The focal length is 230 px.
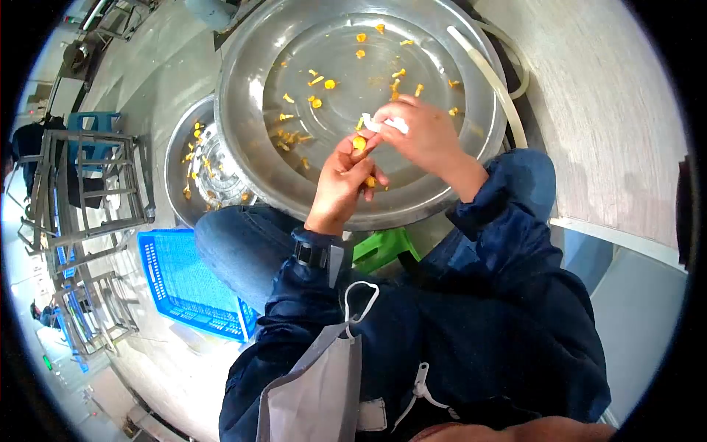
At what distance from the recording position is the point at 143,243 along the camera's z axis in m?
0.701

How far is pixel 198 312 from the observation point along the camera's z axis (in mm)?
757

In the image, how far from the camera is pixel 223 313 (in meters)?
0.763

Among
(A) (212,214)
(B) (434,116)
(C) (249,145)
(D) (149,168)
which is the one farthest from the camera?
(D) (149,168)

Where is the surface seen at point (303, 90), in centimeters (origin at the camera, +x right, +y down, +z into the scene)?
(-13.1, -36.3, 59.5)

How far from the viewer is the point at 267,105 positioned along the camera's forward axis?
61.5 centimetres

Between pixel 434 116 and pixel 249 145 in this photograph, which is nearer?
pixel 434 116

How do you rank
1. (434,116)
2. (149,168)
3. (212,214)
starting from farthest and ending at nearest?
1. (149,168)
2. (212,214)
3. (434,116)

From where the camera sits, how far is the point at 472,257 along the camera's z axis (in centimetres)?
37.6

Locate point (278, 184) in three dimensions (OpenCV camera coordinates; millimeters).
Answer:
(-181, -77, 579)

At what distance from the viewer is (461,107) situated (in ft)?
1.782

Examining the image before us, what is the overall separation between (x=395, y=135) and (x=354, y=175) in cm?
8.0

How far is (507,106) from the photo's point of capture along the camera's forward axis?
392mm

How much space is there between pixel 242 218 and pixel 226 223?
3.2cm

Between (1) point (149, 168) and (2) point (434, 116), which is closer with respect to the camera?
(2) point (434, 116)

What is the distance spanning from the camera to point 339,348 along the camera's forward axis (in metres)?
0.176

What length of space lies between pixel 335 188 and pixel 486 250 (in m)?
0.242

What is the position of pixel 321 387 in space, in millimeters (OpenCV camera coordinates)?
(-20, 138, 140)

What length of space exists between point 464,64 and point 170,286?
143.6cm

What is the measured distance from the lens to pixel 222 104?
0.486 metres

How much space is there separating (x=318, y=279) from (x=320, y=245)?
2.04 inches

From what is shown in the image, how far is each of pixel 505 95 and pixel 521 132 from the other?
9.5 centimetres
